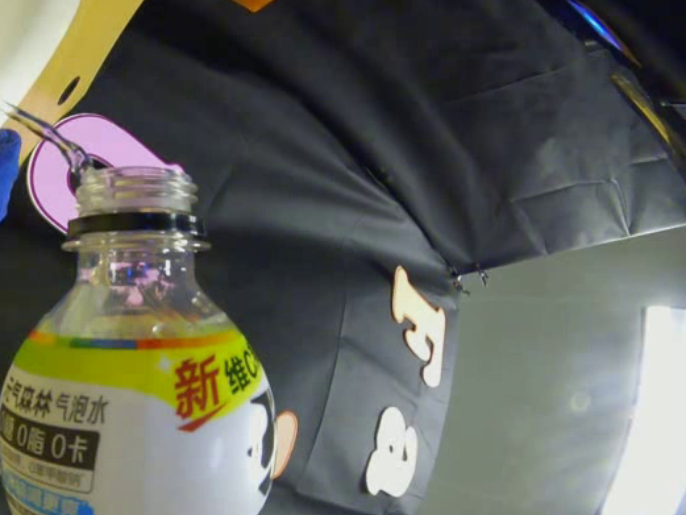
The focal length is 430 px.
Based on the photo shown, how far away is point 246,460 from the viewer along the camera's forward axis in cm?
6.6

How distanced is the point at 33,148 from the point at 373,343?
86.9 centimetres

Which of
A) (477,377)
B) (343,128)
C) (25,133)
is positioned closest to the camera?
(25,133)

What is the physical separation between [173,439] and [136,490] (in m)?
0.012

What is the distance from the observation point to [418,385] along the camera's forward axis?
3.801 ft

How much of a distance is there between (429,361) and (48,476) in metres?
1.274

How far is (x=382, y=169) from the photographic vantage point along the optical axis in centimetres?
112.9

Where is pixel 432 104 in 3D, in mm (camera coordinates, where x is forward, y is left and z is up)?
(993, -263, 426)

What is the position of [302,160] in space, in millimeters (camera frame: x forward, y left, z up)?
(1018, 81, 265)

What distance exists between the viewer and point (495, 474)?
1752mm

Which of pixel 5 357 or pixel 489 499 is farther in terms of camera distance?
pixel 489 499

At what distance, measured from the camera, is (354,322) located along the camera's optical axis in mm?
1016

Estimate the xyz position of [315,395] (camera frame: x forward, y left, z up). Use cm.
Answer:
(82.2, 4.6, -31.1)

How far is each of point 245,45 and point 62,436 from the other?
968mm

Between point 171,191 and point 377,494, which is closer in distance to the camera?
point 171,191

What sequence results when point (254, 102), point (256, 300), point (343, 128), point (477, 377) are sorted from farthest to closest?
point (477, 377), point (343, 128), point (254, 102), point (256, 300)

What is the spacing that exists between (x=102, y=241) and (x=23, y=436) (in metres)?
0.046

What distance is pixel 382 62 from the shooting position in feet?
2.970

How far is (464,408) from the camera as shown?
6.520 feet

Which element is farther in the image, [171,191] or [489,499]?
[489,499]

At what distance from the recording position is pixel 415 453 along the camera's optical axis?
1.064 m

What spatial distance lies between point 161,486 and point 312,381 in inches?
32.13

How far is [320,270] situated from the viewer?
0.993m
